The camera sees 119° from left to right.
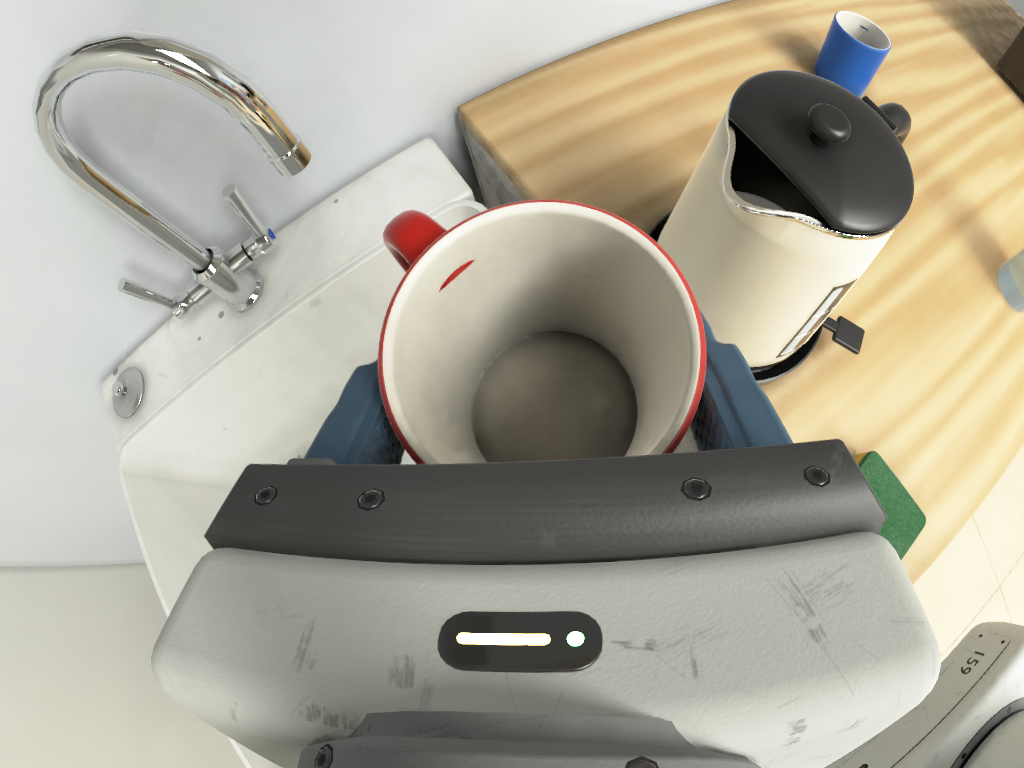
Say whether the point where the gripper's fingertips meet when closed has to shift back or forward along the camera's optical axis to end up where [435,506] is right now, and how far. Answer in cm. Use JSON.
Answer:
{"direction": "back", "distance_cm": 9.0}

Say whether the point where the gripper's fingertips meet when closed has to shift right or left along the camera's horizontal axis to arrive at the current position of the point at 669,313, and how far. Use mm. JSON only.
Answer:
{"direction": "right", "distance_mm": 30}

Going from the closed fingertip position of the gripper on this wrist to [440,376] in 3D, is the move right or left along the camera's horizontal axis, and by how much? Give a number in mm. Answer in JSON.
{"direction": "left", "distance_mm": 35}

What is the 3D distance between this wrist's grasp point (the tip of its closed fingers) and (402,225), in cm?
5.9

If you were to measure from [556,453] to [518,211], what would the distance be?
10.3 centimetres

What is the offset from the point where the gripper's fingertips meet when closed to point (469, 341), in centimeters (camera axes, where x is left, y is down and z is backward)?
(2.7, 0.1, -1.3)

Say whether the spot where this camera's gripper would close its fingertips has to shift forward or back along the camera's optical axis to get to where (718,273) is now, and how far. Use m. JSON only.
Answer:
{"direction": "forward", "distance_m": 0.122}

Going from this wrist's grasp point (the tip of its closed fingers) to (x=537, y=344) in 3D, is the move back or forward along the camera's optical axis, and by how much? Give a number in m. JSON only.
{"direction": "forward", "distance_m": 0.043}

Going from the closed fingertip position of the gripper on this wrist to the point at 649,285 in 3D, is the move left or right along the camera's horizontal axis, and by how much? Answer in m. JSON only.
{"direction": "right", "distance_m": 0.026}

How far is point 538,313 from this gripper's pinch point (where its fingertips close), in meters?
0.027

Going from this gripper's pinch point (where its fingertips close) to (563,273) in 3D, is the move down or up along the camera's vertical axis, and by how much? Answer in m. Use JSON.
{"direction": "up", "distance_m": 0.019}

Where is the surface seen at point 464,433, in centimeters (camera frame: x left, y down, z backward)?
(1.8, 1.8, -18.2)

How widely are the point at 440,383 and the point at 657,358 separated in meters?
0.070

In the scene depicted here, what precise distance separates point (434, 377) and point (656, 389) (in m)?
0.071

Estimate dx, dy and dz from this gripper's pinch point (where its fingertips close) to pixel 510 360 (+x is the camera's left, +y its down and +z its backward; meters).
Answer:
(0.012, 0.006, -0.043)

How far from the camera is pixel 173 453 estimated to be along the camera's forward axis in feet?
1.846

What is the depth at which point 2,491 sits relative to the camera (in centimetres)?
50.2

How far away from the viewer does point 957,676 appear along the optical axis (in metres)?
0.246

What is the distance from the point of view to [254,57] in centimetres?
32.2

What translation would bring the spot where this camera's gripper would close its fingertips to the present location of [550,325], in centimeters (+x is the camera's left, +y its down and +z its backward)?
(-0.4, -0.8, -3.7)
